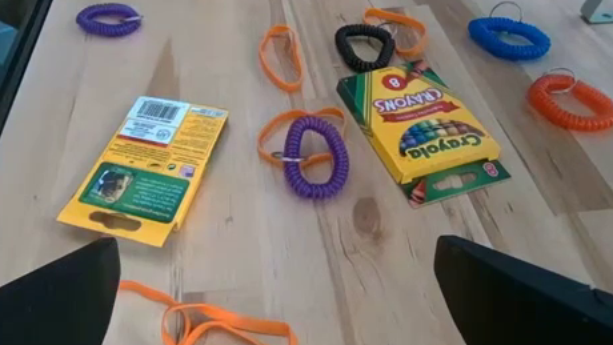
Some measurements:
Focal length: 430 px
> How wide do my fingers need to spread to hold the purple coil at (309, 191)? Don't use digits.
forty-one millimetres
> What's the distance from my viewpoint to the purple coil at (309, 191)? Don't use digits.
two hundred sixty-five millimetres
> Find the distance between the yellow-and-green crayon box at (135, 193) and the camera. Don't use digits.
two hundred sixty-six millimetres
